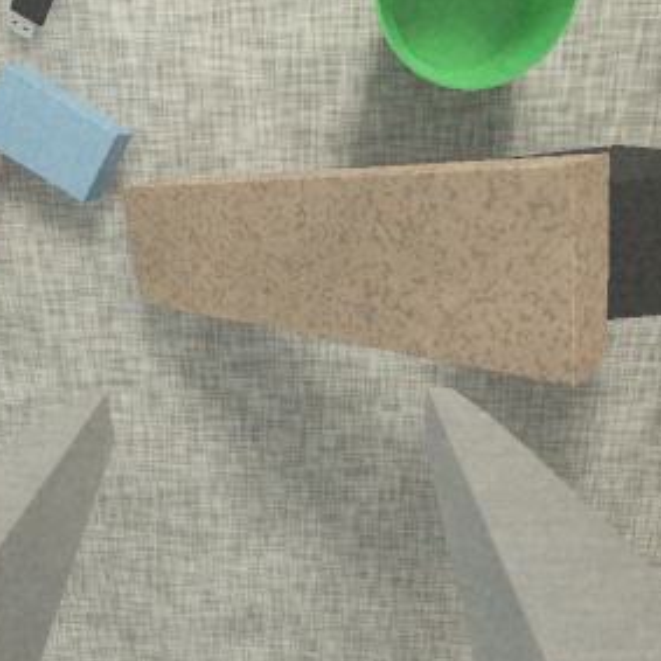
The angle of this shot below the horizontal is 72 deg.
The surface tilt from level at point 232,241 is 39 deg.
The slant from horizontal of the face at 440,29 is 0 deg.
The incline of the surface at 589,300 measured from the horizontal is 51 deg.
